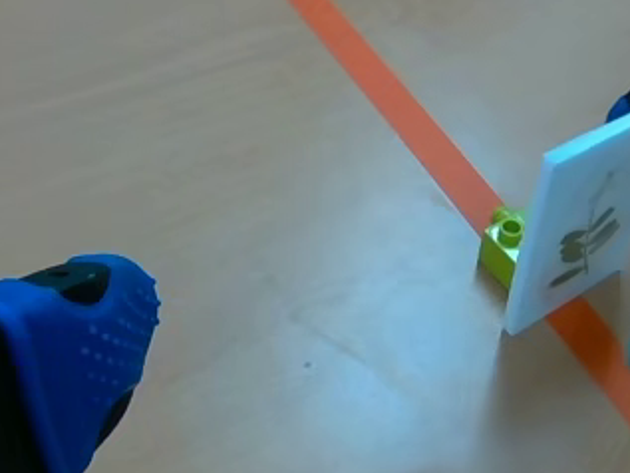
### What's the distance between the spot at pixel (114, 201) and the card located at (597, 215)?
19 cm

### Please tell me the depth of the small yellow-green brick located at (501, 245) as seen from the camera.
30 cm

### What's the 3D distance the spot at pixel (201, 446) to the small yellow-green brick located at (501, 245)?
13 cm

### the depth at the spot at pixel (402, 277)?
31 cm

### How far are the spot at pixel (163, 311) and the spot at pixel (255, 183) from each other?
7 cm

